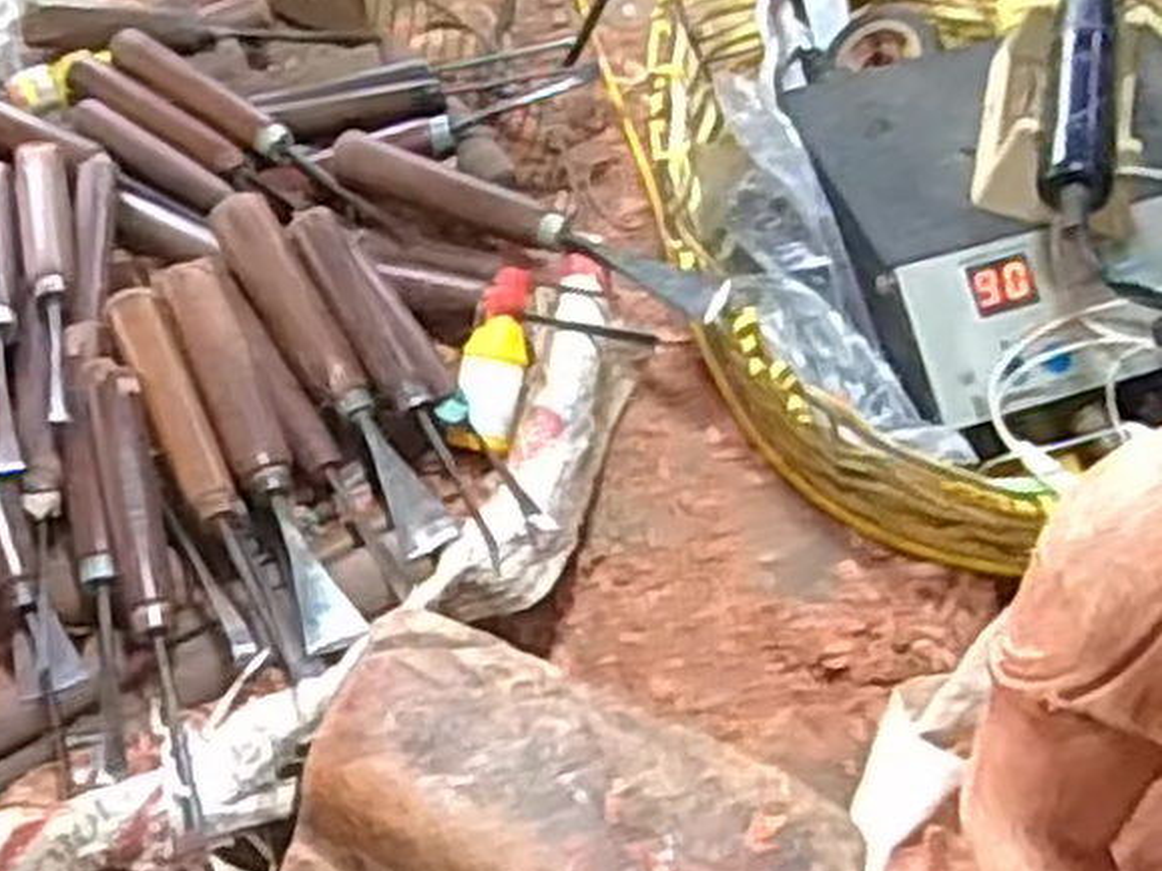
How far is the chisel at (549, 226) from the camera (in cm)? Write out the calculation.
Endpoints: (331, 151), (728, 305)
Actual size ≈ 18.1 cm
Size in pixels = sqrt((728 - 331)^2 + (305 - 151)^2) = 426 px
Focal length ≈ 1410 px
Distance from the camera = focal length * actual size / size in pixels = 1410 * 18.1 / 426 = 59.9 cm
